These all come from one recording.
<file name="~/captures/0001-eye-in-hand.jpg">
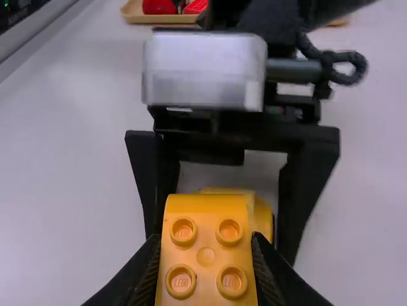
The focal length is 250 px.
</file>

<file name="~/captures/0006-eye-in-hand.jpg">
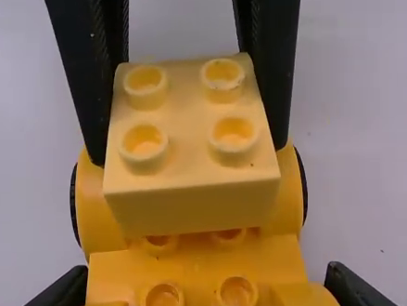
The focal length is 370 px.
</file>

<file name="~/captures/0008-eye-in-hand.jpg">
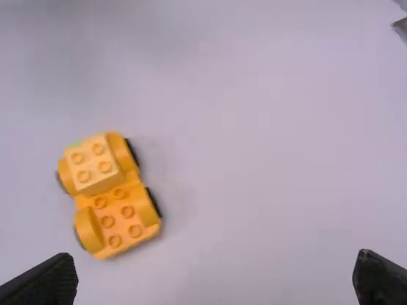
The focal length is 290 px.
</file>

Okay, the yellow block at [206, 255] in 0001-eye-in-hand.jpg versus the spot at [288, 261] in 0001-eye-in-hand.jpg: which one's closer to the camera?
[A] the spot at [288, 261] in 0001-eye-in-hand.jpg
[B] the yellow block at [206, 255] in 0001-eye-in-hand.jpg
[B] the yellow block at [206, 255] in 0001-eye-in-hand.jpg
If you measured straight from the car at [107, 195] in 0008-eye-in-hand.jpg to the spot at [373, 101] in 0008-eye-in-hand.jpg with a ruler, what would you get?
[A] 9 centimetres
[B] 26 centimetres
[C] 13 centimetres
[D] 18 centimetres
[B] 26 centimetres
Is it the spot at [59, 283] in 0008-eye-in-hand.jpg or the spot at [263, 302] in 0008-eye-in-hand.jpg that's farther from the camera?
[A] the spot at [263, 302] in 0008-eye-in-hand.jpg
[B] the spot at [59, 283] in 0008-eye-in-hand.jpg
[A] the spot at [263, 302] in 0008-eye-in-hand.jpg
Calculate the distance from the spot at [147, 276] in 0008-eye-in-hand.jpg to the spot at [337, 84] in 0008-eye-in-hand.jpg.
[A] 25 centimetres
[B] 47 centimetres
[A] 25 centimetres
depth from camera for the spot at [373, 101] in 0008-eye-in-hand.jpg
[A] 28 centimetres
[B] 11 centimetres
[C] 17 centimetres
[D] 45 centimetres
[A] 28 centimetres
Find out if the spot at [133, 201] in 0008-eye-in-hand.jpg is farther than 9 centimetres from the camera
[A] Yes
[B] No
[A] Yes
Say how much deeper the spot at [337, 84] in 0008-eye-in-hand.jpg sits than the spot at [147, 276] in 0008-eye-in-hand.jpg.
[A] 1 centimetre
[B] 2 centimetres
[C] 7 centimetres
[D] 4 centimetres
[C] 7 centimetres
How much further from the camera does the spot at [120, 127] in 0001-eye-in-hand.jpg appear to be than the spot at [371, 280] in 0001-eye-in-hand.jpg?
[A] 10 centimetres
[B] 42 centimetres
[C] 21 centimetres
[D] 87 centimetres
[A] 10 centimetres
